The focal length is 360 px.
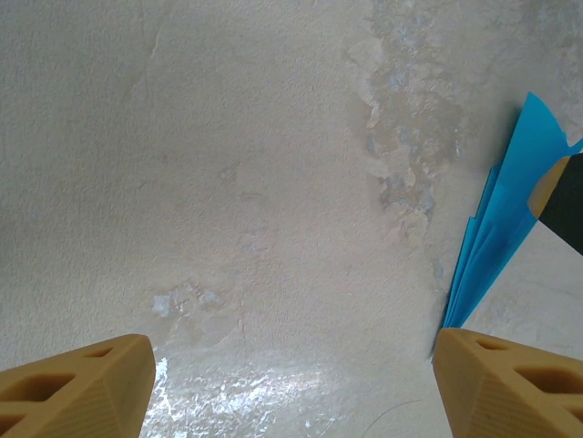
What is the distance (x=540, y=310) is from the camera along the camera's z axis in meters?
0.276

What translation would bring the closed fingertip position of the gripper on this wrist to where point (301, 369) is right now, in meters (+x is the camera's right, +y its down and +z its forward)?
(0.006, 0.043, 0.087)

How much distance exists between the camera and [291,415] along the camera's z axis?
178 mm

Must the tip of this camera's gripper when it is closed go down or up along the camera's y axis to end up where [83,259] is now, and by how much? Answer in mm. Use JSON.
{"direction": "up", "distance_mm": 18}

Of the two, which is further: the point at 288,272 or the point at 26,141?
the point at 288,272

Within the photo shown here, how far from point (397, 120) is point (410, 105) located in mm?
14

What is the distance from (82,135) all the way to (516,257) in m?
0.284

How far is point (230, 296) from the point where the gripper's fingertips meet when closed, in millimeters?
74

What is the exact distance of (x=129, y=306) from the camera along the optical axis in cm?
14.3

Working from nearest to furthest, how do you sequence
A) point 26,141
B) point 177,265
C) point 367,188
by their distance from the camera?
point 26,141 → point 177,265 → point 367,188

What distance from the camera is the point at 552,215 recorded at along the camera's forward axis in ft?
0.593

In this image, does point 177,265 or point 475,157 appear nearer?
point 177,265

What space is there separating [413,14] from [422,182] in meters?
0.099

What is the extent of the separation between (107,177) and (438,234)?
0.187m

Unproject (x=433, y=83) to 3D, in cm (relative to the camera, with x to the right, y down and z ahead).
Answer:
(8.9, -8.2, 21.6)

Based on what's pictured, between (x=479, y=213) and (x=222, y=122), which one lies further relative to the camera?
(x=479, y=213)

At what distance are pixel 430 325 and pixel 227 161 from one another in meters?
0.161

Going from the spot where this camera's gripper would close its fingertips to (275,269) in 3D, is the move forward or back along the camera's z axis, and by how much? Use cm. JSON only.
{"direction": "forward", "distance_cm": 7.8}

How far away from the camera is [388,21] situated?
199 mm

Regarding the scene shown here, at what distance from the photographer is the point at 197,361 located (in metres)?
0.156

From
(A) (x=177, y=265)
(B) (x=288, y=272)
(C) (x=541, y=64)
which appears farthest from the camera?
(C) (x=541, y=64)

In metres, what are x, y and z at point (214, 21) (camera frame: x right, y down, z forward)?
(-0.032, -0.086, 0.155)

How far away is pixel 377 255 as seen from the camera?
20.0cm

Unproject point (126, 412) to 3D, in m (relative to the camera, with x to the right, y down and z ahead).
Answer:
(-0.037, 0.045, 0.080)

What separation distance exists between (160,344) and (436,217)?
0.563ft

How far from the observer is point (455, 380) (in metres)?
0.083

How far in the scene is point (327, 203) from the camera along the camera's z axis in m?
0.184
